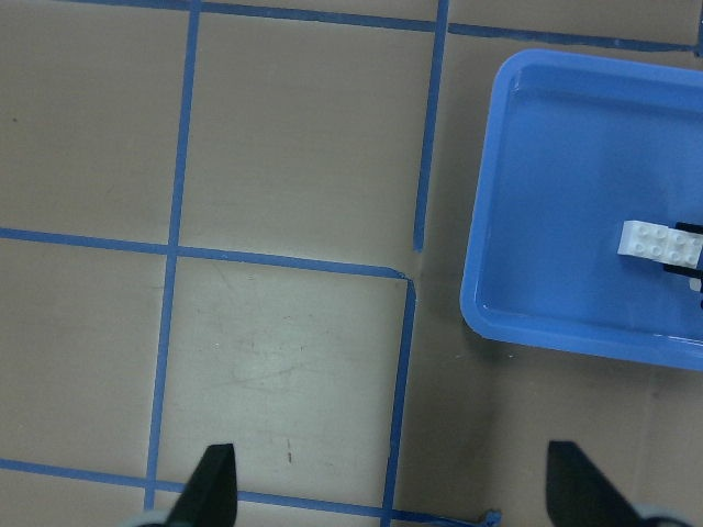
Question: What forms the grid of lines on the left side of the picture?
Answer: The lines are strips of tape stuck to the surface.

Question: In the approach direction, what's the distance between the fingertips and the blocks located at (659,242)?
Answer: approx. 31.2 centimeters

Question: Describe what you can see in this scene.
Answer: A flat beige surface is marked with a grid of blue tape. On the right is a shallow blue plastic tray, partly out of view, holding a small white studded toy brick piece with black parts. The dark fingers of a gripper show at the bottom edge.

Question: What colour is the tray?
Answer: Blue

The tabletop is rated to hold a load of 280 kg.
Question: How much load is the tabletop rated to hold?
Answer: It is rated to hold 280 kg.

